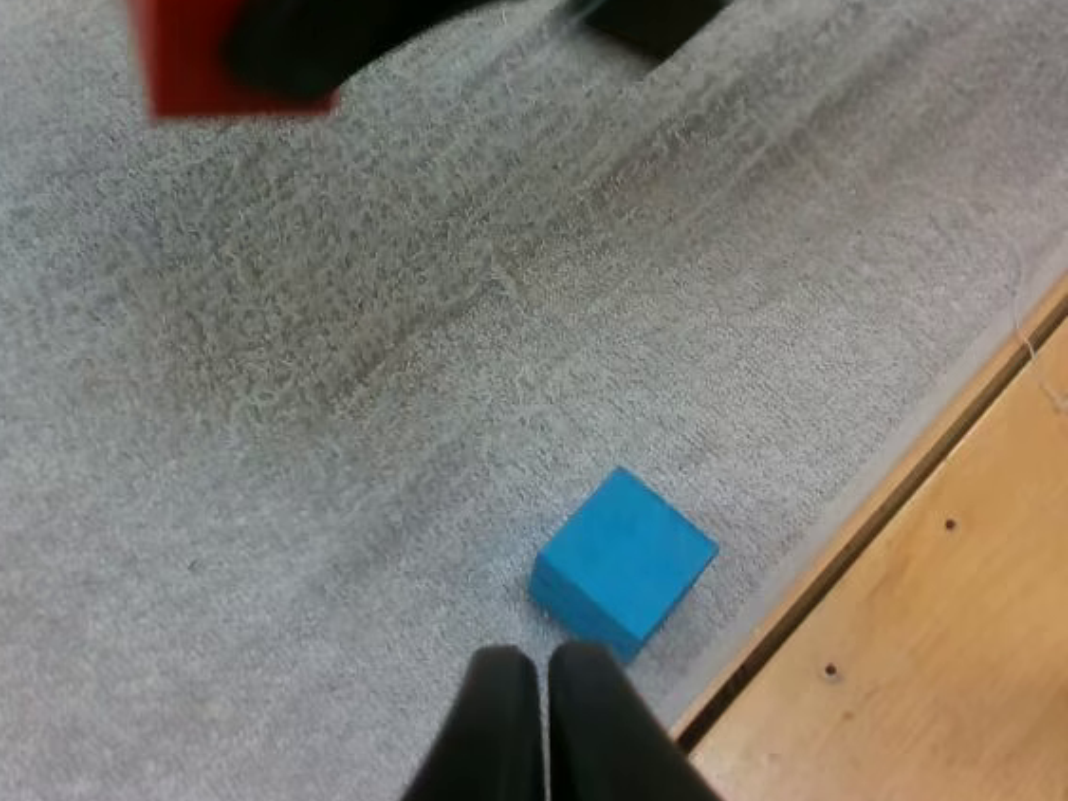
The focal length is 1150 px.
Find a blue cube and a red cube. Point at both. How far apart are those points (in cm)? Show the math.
Blue cube: at (625, 557), depth ≈ 33.9 cm
Red cube: at (196, 10), depth ≈ 21.5 cm
Gap across the image ≈ 15.3 cm
Depth gap = 33.9 - 21.5 = 12.4 cm
Distance = sqrt(gap across the image^2 + depth gap^2) = sqrt(15.3^2 + 12.4^2) = 19.7 cm
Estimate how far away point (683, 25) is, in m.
0.17
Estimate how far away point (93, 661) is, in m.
0.36
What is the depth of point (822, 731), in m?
0.36
